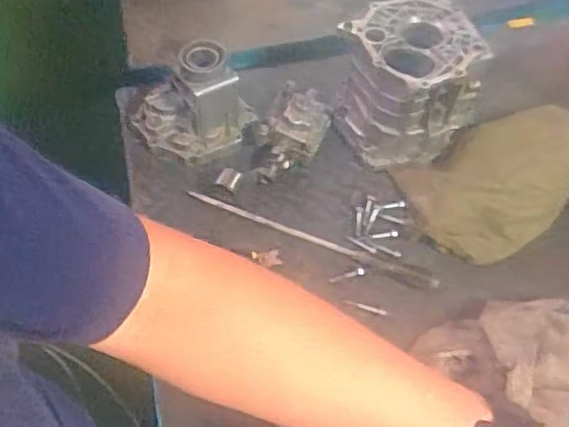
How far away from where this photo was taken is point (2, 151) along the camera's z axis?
275mm

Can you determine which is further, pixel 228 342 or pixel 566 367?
pixel 566 367

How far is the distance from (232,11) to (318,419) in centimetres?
93.1

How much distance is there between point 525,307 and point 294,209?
326mm

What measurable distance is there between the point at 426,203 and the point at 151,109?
43.6 cm

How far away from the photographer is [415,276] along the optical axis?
34.02 inches

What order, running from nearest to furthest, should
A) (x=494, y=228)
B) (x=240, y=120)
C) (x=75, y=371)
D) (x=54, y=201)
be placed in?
(x=54, y=201)
(x=75, y=371)
(x=494, y=228)
(x=240, y=120)

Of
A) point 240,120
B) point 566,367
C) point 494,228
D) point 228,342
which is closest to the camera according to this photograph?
point 228,342

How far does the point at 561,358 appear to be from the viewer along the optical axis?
0.75 meters

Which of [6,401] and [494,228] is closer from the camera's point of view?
[6,401]

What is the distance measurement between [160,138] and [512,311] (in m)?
0.55

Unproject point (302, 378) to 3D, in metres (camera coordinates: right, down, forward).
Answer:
(0.009, 0.091, 0.349)

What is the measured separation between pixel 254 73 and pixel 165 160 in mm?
243

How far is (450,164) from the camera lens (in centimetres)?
92.4

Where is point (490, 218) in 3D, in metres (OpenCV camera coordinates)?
(0.278, 0.005, 0.887)

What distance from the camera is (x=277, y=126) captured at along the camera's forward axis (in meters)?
0.94

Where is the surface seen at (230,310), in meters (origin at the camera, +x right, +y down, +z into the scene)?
(-0.030, 0.053, 0.337)

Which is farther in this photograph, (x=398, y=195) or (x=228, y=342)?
(x=398, y=195)

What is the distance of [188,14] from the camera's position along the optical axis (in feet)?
3.80

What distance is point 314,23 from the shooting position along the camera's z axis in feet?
3.69

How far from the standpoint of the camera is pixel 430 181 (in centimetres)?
92.4

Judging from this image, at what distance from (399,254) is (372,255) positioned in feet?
0.12

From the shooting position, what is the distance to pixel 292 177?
947 millimetres
